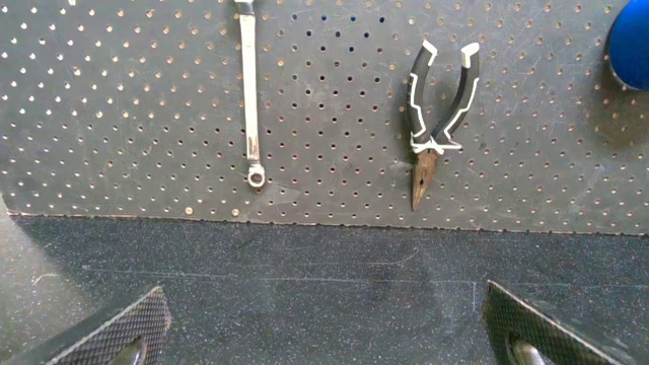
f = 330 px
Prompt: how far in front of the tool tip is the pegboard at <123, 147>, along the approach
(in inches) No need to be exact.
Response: 9 in forward.

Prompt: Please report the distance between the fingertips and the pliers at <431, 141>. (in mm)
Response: I'd put it at 241 mm.

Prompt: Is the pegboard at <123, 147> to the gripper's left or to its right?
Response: My answer: left.

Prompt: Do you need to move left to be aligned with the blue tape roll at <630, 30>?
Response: No.

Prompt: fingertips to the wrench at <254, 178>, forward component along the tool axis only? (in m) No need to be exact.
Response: About 0.24 m, forward only.

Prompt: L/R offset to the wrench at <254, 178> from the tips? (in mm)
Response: About 84 mm to the left, I think.

